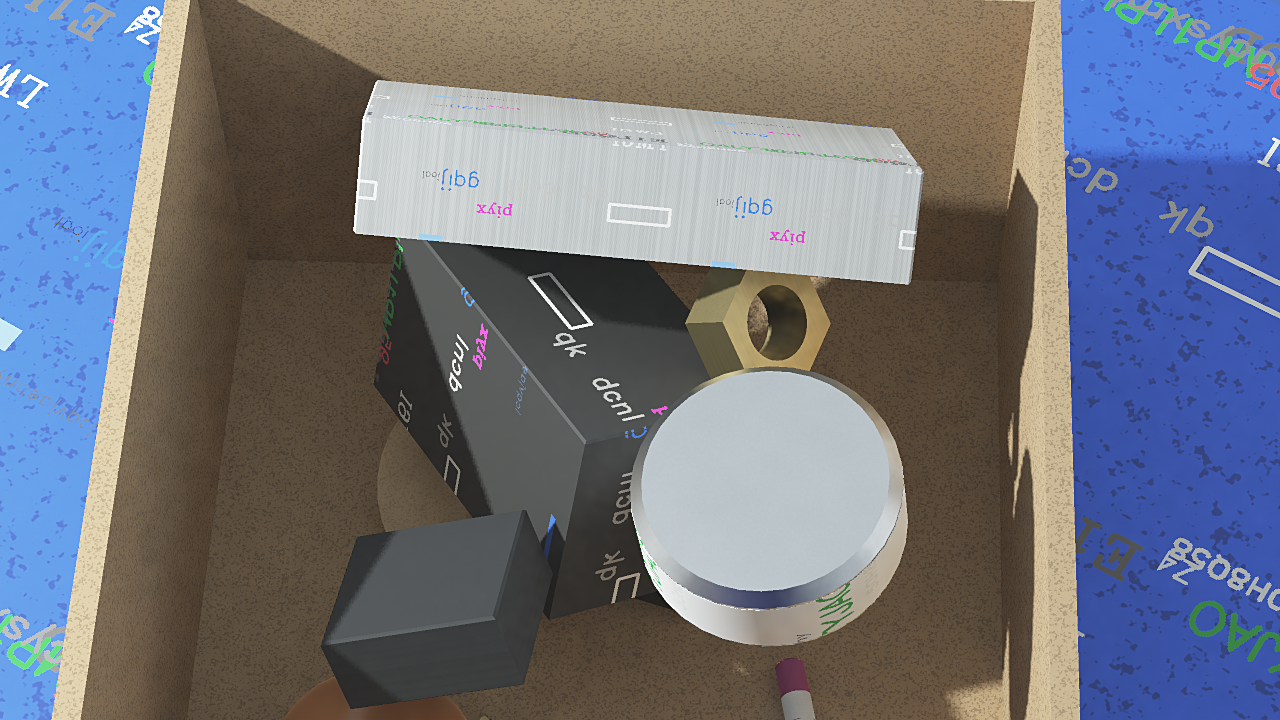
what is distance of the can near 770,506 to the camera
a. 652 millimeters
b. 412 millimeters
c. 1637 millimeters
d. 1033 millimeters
d
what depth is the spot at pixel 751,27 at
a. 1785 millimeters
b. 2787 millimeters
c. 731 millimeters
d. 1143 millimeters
d
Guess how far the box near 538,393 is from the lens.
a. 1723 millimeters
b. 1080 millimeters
b
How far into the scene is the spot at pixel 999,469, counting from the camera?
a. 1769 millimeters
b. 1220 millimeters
b
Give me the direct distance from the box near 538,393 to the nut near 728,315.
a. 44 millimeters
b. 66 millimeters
b
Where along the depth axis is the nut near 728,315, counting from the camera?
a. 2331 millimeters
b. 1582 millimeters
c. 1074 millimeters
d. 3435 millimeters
c
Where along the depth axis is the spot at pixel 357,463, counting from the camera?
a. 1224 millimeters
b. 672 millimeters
a
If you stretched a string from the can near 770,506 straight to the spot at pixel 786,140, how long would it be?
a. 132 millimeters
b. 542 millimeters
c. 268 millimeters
a
